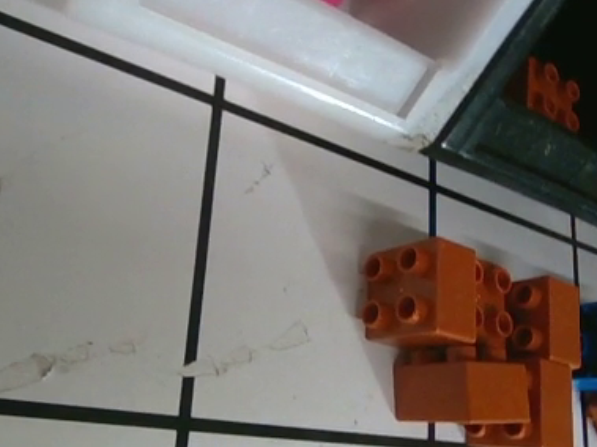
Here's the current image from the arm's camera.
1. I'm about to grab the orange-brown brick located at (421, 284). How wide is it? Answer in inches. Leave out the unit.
1.4
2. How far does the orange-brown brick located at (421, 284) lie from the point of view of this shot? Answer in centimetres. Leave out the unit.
19.9
